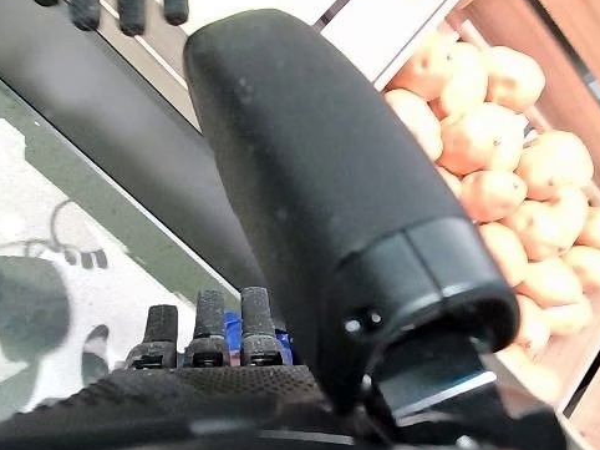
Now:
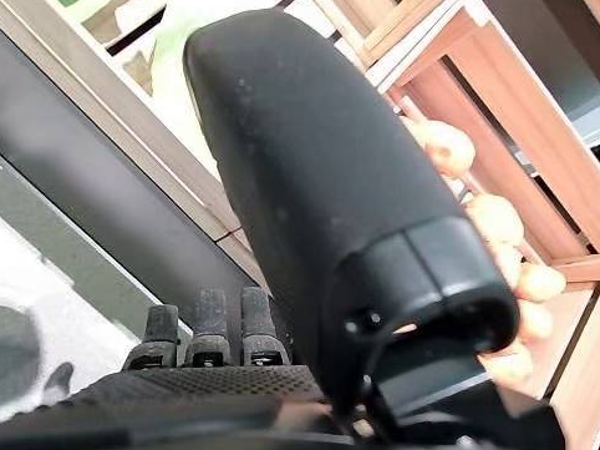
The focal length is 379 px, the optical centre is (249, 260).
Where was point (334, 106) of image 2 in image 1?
on the gripper
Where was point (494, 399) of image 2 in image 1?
on the gripper
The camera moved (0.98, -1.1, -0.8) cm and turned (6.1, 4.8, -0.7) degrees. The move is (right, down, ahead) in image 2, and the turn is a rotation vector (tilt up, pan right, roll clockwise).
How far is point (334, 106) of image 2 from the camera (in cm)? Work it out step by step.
In image 1: it moves with the camera, so can't triangulate
Estimated depth ≈ 7.0 cm
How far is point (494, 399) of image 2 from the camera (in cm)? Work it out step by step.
In image 1: it moves with the camera, so can't triangulate
Estimated depth ≈ 6.0 cm
